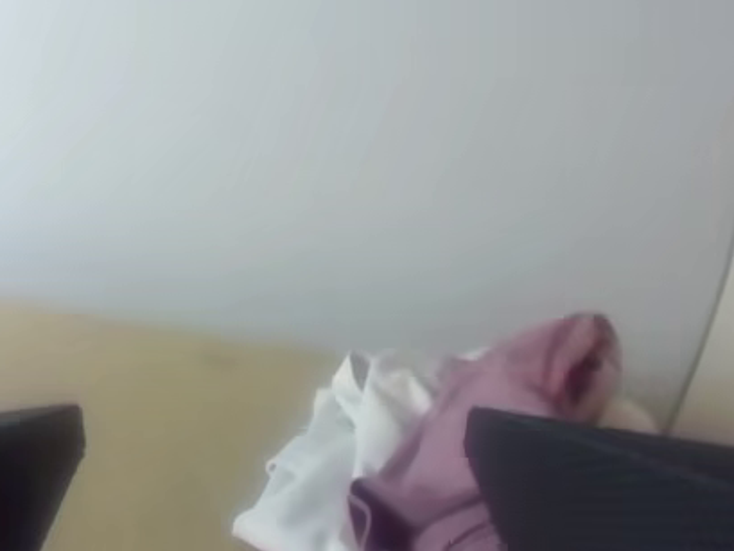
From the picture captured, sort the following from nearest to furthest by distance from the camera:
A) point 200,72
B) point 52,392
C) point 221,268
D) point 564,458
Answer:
1. point 564,458
2. point 52,392
3. point 200,72
4. point 221,268

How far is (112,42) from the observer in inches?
22.60

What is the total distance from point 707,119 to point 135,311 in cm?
72.6

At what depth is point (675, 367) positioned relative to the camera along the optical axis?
77.3 cm

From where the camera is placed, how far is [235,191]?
641 millimetres

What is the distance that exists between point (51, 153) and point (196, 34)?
8.26 inches

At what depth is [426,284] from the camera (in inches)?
27.32

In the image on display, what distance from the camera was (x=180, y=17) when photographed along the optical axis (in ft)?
1.879

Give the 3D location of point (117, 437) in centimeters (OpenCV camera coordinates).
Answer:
(-17.0, 11.4, 39.2)

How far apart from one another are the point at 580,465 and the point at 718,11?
29.50 inches

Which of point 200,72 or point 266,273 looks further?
point 266,273

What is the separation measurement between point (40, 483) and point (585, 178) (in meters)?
0.673

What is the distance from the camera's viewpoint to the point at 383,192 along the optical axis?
654 millimetres

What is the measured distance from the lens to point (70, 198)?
24.65 inches

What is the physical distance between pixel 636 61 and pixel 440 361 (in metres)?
0.425

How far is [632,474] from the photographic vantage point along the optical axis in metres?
0.067

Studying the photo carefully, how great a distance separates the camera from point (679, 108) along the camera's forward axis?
649mm

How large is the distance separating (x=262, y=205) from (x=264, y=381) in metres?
0.216

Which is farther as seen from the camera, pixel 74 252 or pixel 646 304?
pixel 646 304

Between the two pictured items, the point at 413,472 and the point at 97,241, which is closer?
the point at 413,472

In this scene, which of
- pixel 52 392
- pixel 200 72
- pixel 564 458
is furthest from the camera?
pixel 200 72

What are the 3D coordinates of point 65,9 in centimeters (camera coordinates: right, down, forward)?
(-31.3, -28.6, 55.5)

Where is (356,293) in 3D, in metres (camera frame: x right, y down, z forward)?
(-0.012, 0.020, 0.691)
